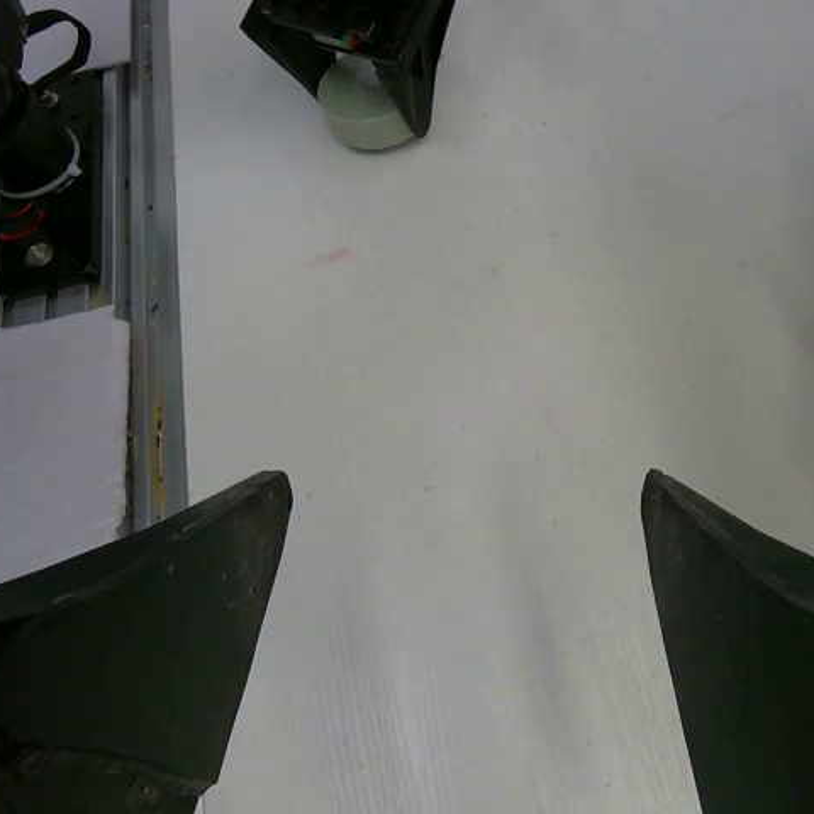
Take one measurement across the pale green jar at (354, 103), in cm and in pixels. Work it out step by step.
Actual size ≈ 6.9 cm
Edges: (331, 66), (384, 149)
Size in pixels = √((384 - 331)² + (149 - 66)²) = 98 px
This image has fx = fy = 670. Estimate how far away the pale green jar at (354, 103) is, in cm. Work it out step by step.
Distance from the camera = focal length · actual size / size in pixels = 670 · 6.9 / 98 = 47.2 cm
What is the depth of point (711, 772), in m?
0.106
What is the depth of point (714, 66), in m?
0.467
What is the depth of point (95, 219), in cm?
45.5
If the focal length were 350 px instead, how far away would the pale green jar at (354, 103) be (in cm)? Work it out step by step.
Distance from the camera = focal length · actual size / size in pixels = 350 · 6.9 / 98 = 24.6 cm
